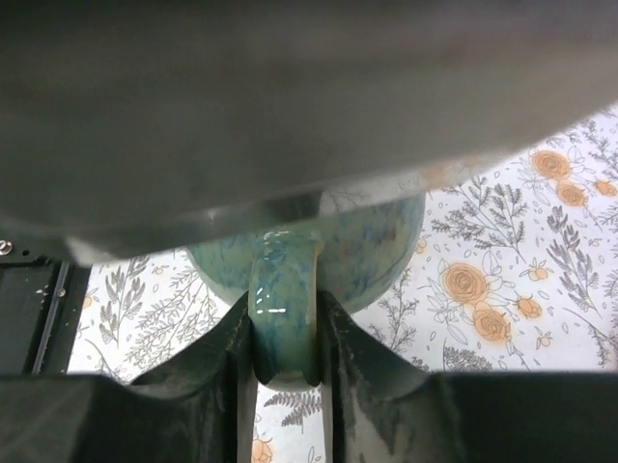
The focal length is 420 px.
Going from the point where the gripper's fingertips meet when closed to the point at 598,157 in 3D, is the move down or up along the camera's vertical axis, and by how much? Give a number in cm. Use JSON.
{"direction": "up", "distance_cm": 9.9}

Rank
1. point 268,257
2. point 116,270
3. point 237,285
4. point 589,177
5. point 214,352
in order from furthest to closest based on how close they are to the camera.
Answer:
point 589,177 → point 116,270 → point 237,285 → point 268,257 → point 214,352

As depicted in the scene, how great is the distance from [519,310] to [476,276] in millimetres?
43

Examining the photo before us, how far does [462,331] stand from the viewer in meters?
0.350

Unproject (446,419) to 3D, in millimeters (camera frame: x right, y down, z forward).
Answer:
(10, 14, 32)

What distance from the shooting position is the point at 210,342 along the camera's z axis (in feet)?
0.300

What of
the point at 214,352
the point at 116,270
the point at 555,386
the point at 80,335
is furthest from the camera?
the point at 116,270

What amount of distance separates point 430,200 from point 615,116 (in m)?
0.262

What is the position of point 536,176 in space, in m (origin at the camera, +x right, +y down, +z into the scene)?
(0.234, -0.057, 0.440)

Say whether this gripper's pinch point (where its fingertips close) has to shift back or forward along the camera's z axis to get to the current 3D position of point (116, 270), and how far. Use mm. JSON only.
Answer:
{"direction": "forward", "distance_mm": 220}

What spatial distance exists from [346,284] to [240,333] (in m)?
0.066

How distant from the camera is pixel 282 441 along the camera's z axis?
301 mm

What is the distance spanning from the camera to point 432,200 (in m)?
0.421

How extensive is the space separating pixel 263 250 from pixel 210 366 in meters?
0.062

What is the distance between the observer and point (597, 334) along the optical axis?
352 mm

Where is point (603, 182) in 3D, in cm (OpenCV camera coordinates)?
(30.1, -5.0, 43.8)

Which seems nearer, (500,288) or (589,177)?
(500,288)

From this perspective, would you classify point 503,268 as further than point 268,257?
Yes

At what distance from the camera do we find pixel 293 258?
0.127 meters

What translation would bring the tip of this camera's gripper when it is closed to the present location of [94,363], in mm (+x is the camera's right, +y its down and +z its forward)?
(-166, 86, 177)

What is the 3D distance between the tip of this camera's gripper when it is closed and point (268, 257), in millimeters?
24

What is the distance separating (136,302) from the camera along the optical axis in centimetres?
35.5

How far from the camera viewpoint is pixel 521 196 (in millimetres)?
427

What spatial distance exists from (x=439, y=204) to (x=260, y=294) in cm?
33.4

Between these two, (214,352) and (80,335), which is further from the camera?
(80,335)

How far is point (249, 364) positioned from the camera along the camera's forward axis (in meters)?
0.088

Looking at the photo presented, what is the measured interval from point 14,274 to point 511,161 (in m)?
0.502
